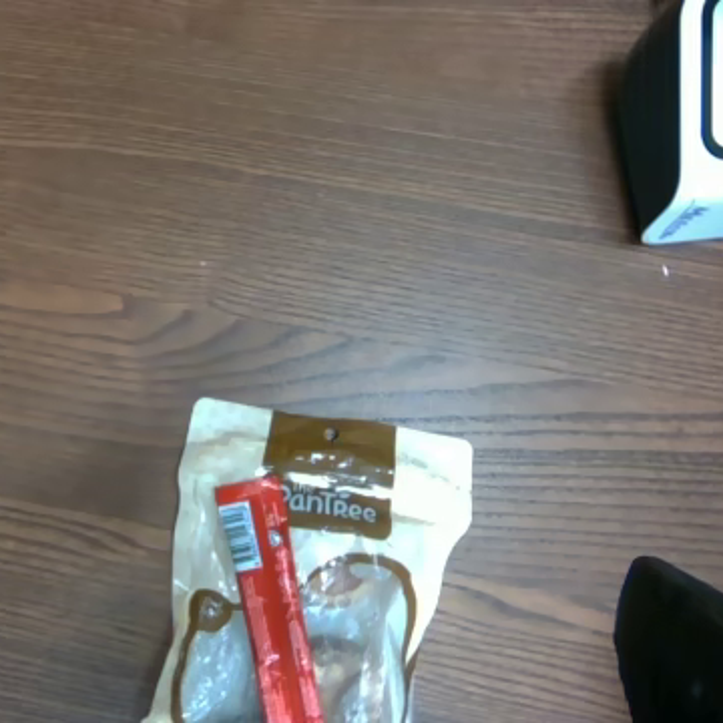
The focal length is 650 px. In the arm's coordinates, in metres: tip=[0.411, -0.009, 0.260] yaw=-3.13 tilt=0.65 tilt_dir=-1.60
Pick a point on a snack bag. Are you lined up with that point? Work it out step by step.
Snack bag: at (376, 478)
Where the gripper would land if lowered straight down: (248, 524)
Gap right in the picture: about 0.066 m
Gap up in the picture: about 0.022 m
Picture right, in the arm's axes = (cos(yaw), sin(yaw)) = (cos(-3.13), sin(-3.13)) = (-1.000, -0.012)
Picture up, in the arm's axes = (-sin(yaw), cos(yaw)) = (0.012, -1.000)
Move = gap right * picture right + gap up * picture up = 0.066 * (-1.000, -0.012) + 0.022 * (0.012, -1.000) = (-0.066, -0.023) m
New position = tip + move = (0.411, -0.009) + (-0.066, -0.023) = (0.345, -0.032) m
Distance to move = sqrt((-0.066)^2 + (-0.023)^2) = 0.070 m
Lined up (within 0.02 m)? 0.070 >= 0.02, so no
